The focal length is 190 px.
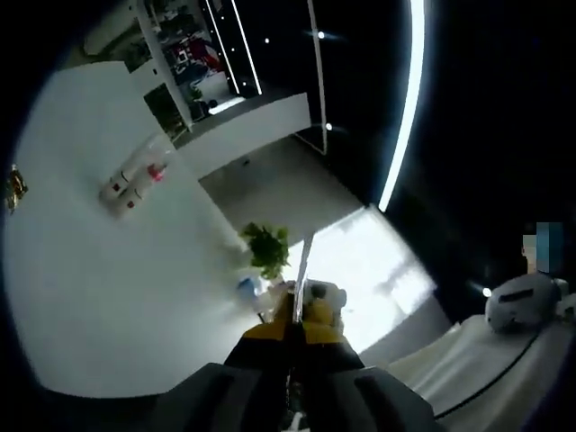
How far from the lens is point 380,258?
2.51 metres

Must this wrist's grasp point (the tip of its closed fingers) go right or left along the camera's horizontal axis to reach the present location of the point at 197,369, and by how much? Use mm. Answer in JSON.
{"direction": "left", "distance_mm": 205}

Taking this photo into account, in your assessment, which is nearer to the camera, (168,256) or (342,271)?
(168,256)

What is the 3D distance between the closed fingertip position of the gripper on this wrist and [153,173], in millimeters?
382

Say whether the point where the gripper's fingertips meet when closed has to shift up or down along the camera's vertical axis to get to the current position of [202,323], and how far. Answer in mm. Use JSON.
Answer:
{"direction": "down", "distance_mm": 183}

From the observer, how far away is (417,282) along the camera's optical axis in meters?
2.30

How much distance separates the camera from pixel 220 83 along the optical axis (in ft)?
13.26

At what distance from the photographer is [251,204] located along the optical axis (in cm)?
300.1

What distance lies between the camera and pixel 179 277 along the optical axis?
1.451ft

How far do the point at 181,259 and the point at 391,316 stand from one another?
250.8cm

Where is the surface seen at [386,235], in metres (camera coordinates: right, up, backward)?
(1.345, -0.002, -2.647)

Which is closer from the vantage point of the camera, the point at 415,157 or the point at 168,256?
the point at 168,256

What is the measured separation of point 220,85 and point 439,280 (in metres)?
7.15

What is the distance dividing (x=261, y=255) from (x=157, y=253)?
778 millimetres

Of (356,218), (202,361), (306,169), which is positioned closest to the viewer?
(202,361)

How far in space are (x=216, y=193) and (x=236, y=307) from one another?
2881 millimetres

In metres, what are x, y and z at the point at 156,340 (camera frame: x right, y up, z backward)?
(-0.253, -0.189, -0.232)

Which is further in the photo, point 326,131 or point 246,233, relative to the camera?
point 326,131

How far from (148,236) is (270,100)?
280.0cm

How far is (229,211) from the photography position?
2981mm

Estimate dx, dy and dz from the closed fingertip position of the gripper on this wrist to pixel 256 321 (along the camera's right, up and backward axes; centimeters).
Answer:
(-19.8, -38.2, -74.7)

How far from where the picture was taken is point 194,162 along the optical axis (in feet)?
7.82

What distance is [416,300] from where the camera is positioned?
2.20m

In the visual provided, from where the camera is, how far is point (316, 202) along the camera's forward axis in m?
2.96

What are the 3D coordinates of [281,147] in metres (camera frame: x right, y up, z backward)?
(-0.316, 1.770, -3.540)

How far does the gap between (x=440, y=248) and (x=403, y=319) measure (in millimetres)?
1130

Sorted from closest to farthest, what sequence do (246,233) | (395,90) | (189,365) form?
(189,365)
(246,233)
(395,90)
